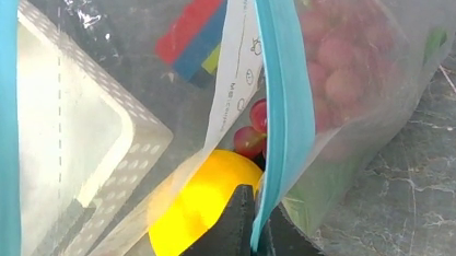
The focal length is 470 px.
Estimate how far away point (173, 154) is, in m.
0.35
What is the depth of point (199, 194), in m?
0.25
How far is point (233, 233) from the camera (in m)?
0.10
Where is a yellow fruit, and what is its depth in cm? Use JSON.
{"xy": [229, 171], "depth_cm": 26.0}
